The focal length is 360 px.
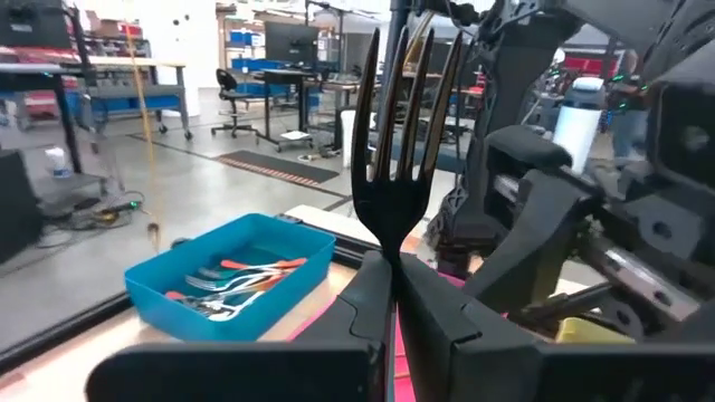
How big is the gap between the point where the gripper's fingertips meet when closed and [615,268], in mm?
105

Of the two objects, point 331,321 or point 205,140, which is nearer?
point 331,321

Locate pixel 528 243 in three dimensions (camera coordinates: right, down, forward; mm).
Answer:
(71, 17, 152)

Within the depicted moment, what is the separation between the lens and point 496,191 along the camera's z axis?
212 mm

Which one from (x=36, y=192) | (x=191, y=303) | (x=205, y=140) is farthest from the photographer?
(x=205, y=140)

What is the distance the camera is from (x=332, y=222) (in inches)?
30.60

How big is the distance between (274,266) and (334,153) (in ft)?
13.382

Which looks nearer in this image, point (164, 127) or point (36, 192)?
point (36, 192)

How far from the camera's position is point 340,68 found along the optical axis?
531.3 centimetres

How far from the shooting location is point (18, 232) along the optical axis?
6.883 feet

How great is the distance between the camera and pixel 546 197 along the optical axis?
15.7 cm

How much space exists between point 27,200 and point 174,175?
1418mm

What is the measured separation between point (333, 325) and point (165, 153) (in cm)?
470.8

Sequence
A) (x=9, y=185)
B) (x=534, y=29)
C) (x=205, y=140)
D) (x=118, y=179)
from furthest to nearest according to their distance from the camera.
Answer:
1. (x=205, y=140)
2. (x=118, y=179)
3. (x=9, y=185)
4. (x=534, y=29)

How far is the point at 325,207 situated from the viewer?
3.117m

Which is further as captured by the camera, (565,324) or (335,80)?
(335,80)

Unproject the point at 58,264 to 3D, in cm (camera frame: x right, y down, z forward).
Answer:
(-173.2, 34.1, 204.9)

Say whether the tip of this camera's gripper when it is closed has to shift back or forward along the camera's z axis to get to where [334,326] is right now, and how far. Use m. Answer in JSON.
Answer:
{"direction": "back", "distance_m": 0.047}

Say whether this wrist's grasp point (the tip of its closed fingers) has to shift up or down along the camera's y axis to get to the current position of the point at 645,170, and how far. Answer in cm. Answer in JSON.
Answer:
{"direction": "up", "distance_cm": 3.3}

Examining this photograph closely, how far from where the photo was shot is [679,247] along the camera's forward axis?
13.3cm

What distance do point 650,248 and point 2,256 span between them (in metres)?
2.809

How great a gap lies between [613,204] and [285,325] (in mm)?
430

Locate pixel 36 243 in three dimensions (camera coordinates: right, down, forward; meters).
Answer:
(-2.021, 0.246, 2.227)

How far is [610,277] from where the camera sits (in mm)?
154

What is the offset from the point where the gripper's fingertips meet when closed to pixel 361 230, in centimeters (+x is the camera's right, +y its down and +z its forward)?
(-0.9, 3.5, 64.0)

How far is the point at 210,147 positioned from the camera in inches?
177.55

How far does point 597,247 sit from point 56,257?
8.968ft
